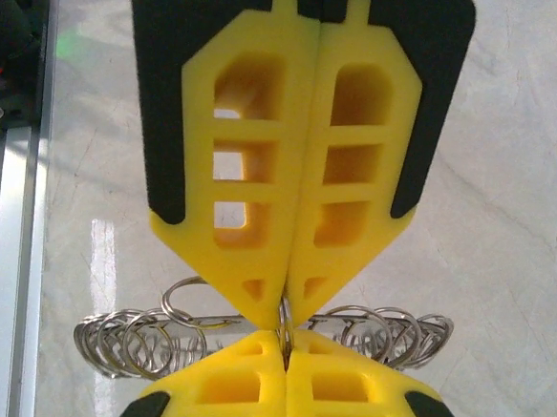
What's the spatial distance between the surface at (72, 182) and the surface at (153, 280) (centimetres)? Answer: 11.9
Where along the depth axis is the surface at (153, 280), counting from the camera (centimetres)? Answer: 30.4
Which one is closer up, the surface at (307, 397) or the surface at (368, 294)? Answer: surface at (307, 397)
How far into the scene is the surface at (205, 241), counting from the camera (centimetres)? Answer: 6.6
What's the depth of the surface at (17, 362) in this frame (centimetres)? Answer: 27.5
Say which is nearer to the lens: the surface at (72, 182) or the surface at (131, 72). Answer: surface at (72, 182)
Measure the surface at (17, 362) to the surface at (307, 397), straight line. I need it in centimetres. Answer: 30.2
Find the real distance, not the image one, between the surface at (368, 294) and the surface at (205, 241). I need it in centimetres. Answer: 26.7
